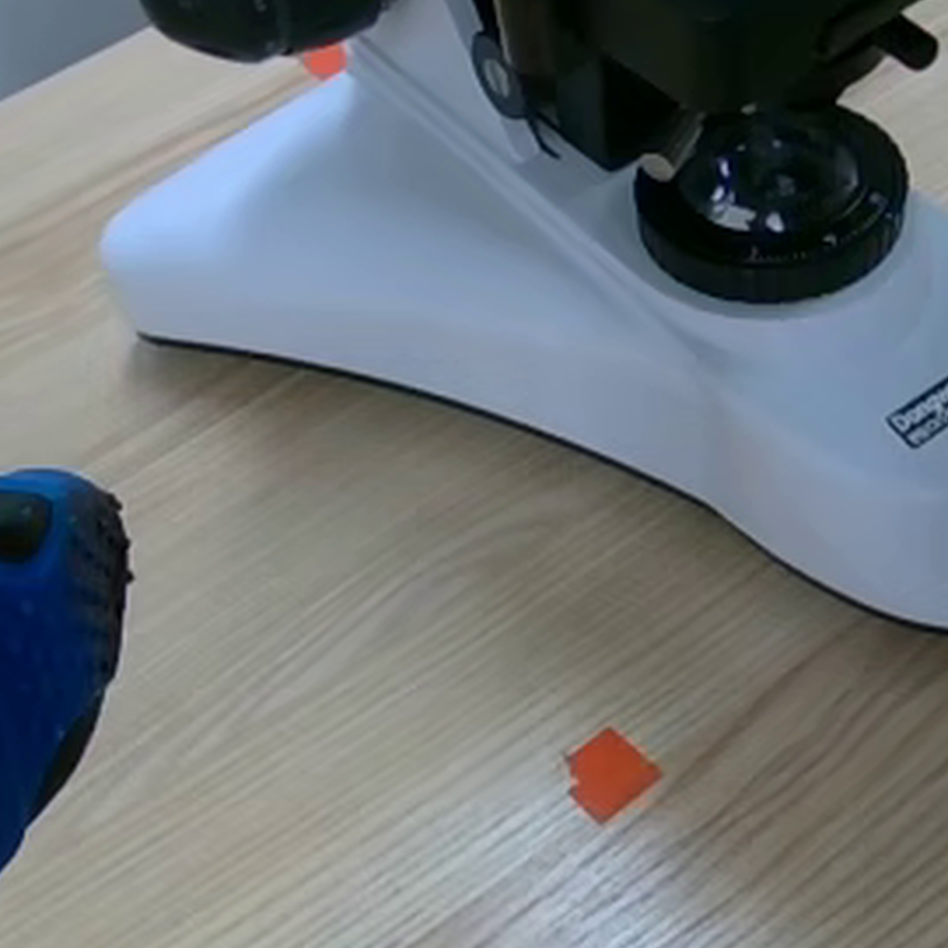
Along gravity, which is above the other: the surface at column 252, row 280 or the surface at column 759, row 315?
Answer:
The surface at column 759, row 315 is higher.
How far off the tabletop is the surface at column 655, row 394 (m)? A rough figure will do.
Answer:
It's 0.05 metres up.
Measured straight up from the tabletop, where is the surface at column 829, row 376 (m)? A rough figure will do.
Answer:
It's 0.06 metres up.
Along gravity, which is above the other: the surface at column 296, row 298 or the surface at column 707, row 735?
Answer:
The surface at column 296, row 298 is higher.
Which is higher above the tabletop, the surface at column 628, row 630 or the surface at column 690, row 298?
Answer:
It's the surface at column 690, row 298.
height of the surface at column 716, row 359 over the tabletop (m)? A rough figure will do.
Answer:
Its height is 0.07 metres.
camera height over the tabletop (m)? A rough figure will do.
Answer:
It's 0.30 metres up.
